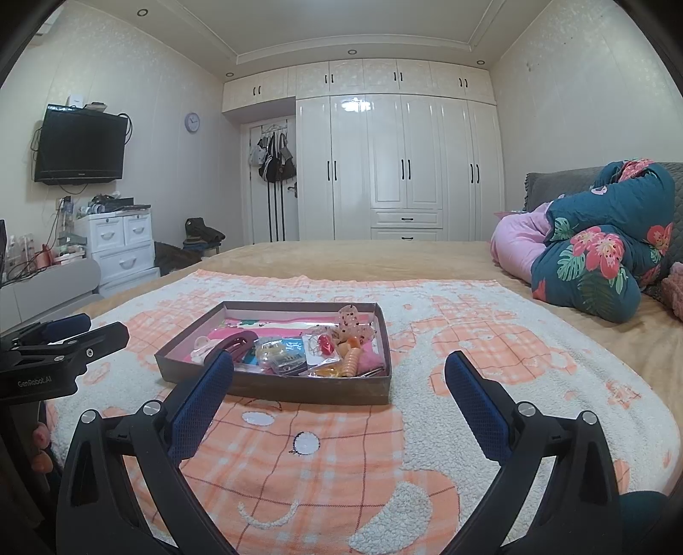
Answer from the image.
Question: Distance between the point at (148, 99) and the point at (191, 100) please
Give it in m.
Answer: 0.675 m.

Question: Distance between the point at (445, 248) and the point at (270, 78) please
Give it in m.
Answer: 2.878 m.

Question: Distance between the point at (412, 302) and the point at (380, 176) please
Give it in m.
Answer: 2.395 m.

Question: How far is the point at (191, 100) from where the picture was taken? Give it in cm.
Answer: 198.1 cm.

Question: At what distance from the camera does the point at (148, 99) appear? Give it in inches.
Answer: 55.4 in.

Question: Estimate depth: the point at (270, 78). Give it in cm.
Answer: 242.2 cm.

